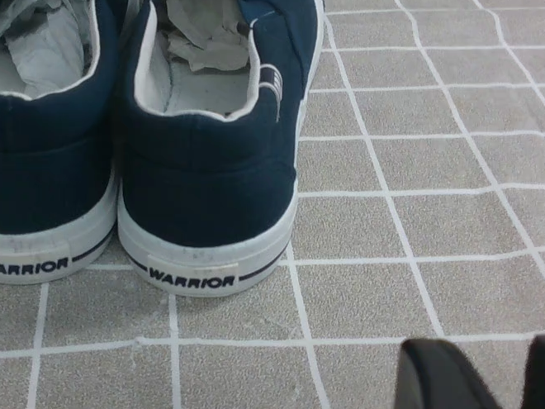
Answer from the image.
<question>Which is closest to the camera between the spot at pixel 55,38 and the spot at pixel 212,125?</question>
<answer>spot at pixel 212,125</answer>
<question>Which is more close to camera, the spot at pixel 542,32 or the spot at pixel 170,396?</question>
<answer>spot at pixel 170,396</answer>
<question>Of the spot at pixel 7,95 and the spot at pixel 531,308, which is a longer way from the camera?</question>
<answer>spot at pixel 531,308</answer>
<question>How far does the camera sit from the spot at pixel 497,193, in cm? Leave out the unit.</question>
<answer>35.6</answer>
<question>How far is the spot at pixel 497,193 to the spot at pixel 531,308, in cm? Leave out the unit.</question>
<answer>6.7</answer>
